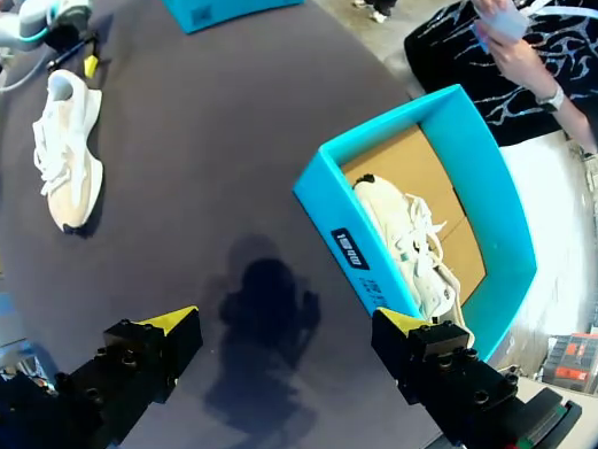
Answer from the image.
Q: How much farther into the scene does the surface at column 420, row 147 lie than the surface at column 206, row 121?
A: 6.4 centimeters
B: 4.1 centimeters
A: A
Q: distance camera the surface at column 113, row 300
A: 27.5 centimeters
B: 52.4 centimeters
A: A
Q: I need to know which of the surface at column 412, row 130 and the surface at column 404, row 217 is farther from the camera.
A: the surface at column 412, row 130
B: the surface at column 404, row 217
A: A
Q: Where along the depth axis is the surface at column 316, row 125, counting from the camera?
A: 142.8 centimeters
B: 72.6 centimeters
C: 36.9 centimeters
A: C
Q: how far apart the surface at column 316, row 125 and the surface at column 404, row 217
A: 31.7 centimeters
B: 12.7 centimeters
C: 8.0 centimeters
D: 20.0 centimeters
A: D
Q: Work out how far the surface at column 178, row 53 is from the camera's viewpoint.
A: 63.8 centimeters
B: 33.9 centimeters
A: B
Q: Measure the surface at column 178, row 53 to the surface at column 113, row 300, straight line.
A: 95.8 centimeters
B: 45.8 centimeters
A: B
